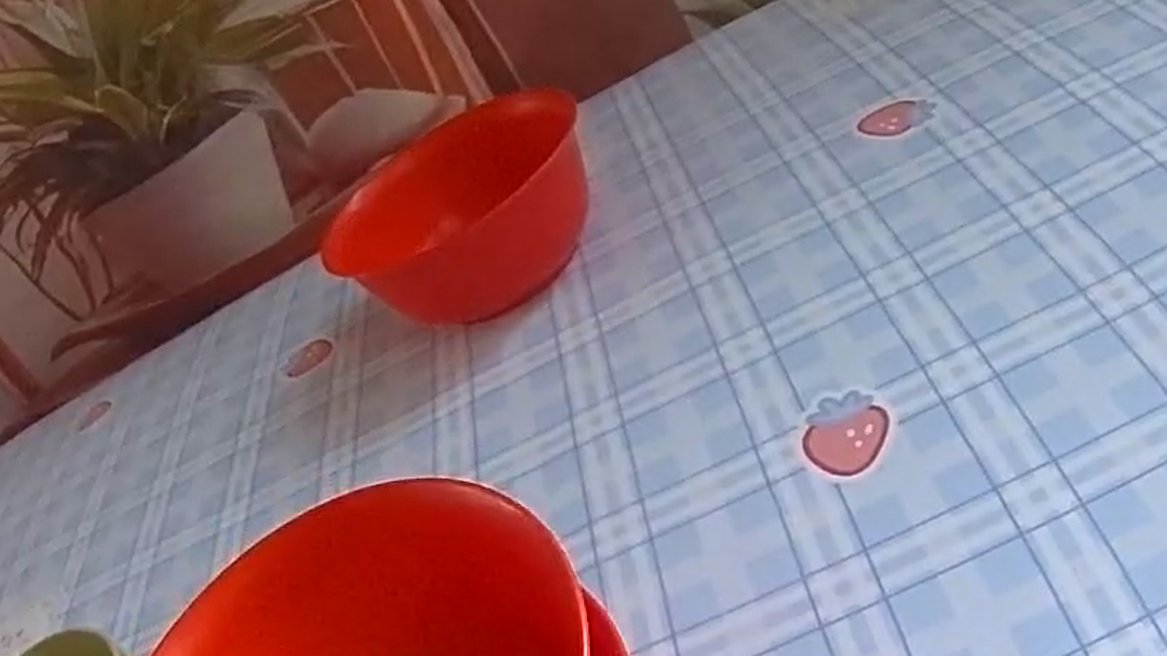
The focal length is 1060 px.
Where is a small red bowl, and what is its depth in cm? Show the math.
Pixel: (454, 264)
Edges: (366, 287), (578, 150)
Size in the image = sqrt((578 - 366)^2 + (287 - 150)^2) = 252 px
Actual size: about 9.4 cm
Distance = focal length * actual size / size in the image = 1060 * 9.4 / 252 = 39.5 cm
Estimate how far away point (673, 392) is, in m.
0.330
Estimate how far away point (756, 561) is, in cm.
26.8
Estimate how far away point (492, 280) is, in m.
0.389
